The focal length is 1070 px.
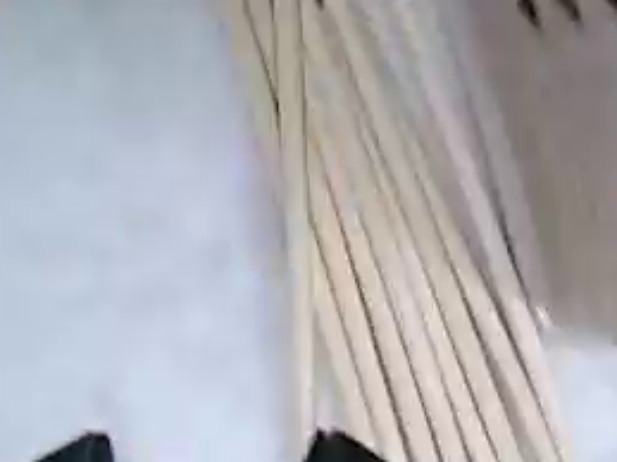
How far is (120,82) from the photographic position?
232 millimetres

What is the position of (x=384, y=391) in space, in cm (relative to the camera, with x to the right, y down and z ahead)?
(1.8, 3.7, 25.0)

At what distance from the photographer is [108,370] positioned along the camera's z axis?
235 mm

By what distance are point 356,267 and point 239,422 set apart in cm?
4.4

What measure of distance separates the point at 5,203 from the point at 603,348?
0.143 m

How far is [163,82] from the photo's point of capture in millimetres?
234

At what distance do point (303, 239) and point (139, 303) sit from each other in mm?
40

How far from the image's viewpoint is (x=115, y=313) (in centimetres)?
23.4

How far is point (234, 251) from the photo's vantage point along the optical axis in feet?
0.787

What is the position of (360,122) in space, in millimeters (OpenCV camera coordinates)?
(11, -24, 245)

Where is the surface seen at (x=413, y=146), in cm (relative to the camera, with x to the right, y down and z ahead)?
(2.3, -1.9, 24.8)

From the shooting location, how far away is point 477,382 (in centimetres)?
25.5

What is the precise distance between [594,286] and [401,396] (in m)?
0.050

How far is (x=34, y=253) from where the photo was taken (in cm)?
22.9

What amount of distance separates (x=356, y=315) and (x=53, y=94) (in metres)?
0.084

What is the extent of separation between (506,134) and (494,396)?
0.198 ft

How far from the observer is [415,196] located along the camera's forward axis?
24.9cm

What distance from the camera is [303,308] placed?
24.5cm
